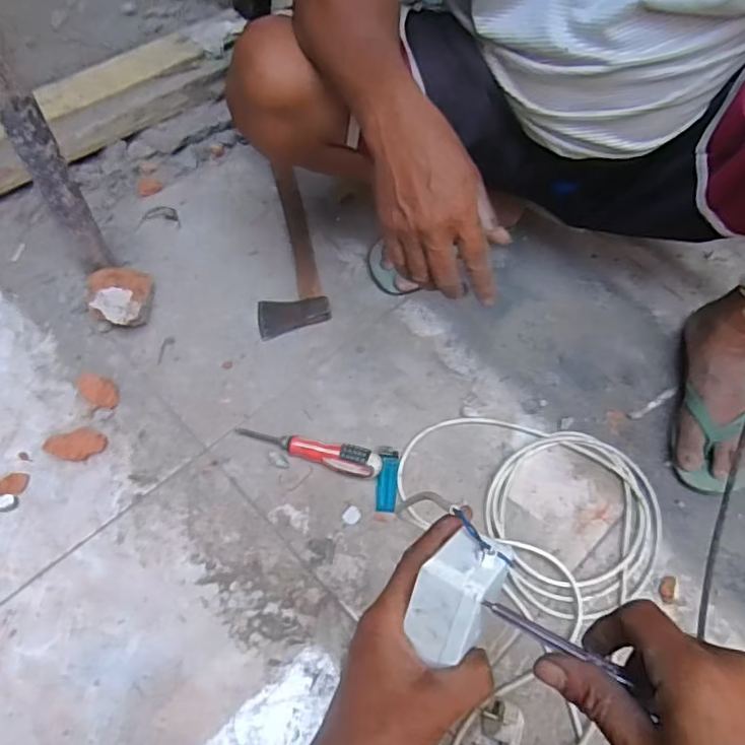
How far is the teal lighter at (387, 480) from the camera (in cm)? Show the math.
Opposite edges: (388, 448), (385, 513)
Real size across the line of sight: about 7.8 cm
Size in the image = sqrt((388 - 385)^2 + (513 - 448)^2) = 65 px
Focal length: about 610 px
Distance from the camera = focal length * real size / size in the image = 610 * 7.8 / 65 = 73.2 cm
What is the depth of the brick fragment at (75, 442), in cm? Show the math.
Opposite edges: (46, 453), (106, 437)
Real size across the line of sight: about 7.3 cm
Size in the image = sqrt((106 - 46)^2 + (453 - 437)^2) = 62 px
Distance from the camera = focal length * real size / size in the image = 610 * 7.3 / 62 = 71.8 cm
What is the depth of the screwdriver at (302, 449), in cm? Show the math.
Opposite edges: (236, 431), (381, 468)
Real size across the line of sight: about 18.1 cm
Size in the image = sqrt((381 - 236)^2 + (468 - 431)^2) = 150 px
Distance from the camera = focal length * real size / size in the image = 610 * 18.1 / 150 = 73.6 cm
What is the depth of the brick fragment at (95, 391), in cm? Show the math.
Opposite edges: (78, 391), (118, 391)
Real size across the line of sight: about 5.0 cm
Size in the image = 118 - 78 = 40 px
Distance from the camera = focal length * real size / size in the image = 610 * 5.0 / 40 = 76.2 cm
